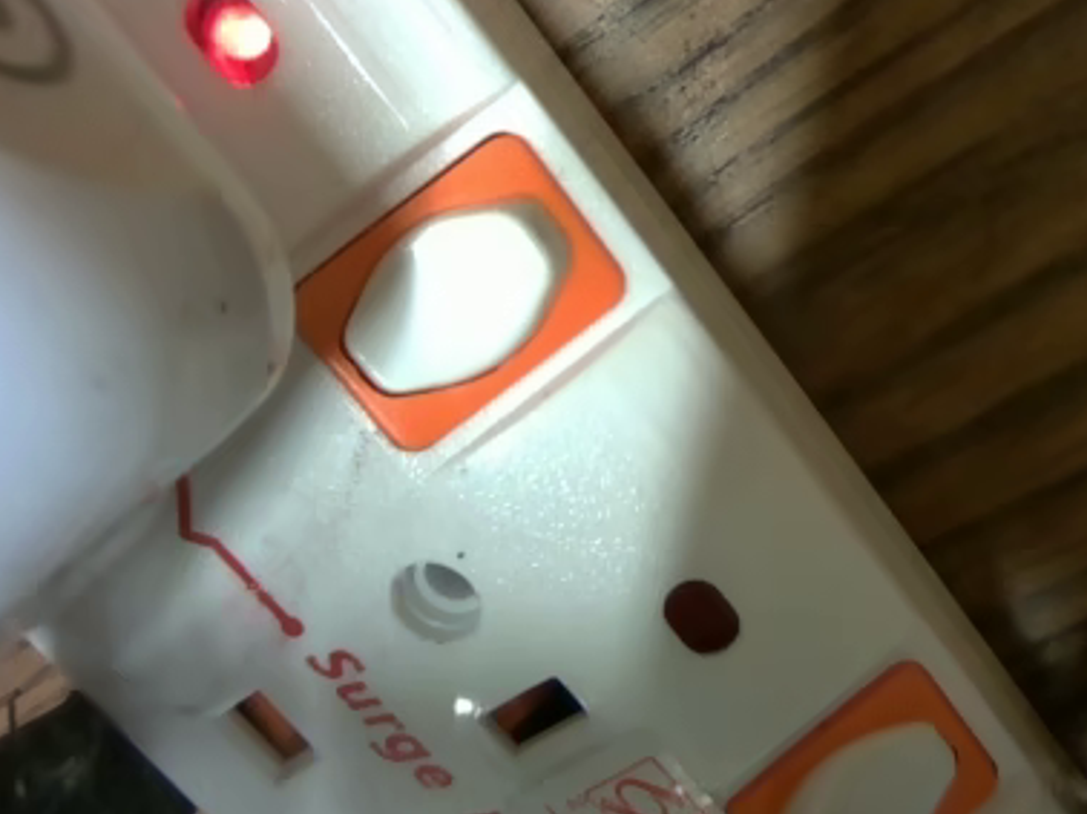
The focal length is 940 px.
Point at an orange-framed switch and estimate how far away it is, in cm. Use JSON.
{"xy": [461, 291], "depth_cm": 6.9}
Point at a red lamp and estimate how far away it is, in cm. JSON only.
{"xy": [231, 35], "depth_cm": 6.4}
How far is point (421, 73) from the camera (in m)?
0.067
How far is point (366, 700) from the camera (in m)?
0.080
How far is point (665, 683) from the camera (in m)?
0.077
